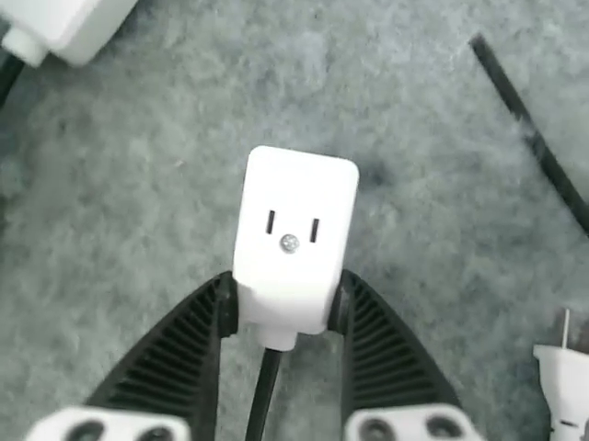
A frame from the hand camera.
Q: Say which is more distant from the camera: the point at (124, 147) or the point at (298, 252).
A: the point at (124, 147)
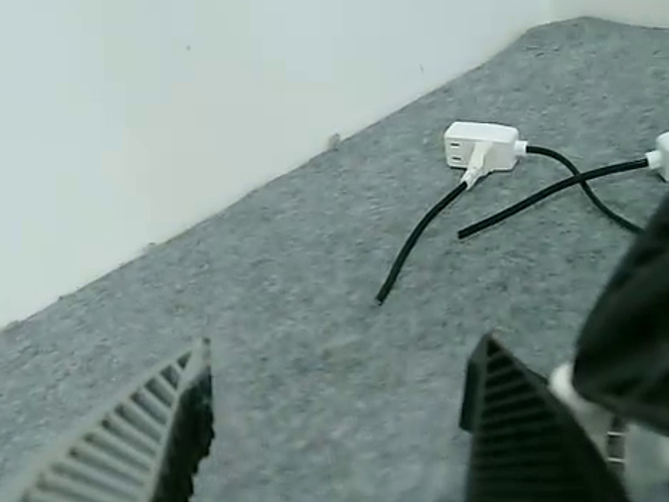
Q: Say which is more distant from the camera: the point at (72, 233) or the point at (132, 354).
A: the point at (72, 233)
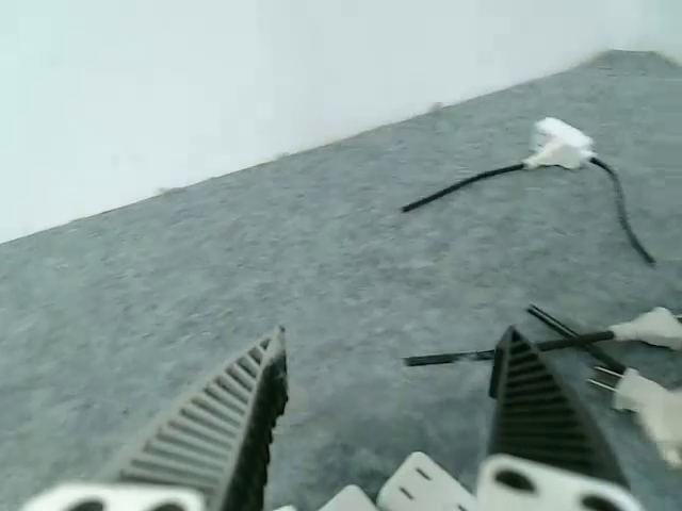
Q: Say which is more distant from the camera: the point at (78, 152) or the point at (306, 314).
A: the point at (78, 152)
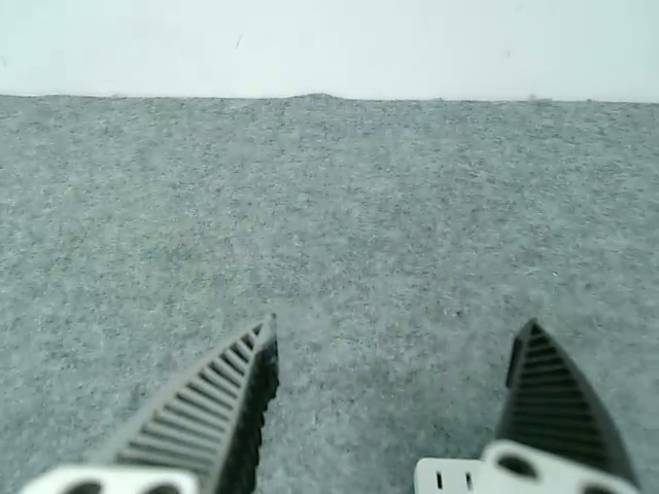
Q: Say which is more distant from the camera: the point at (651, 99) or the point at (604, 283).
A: the point at (651, 99)
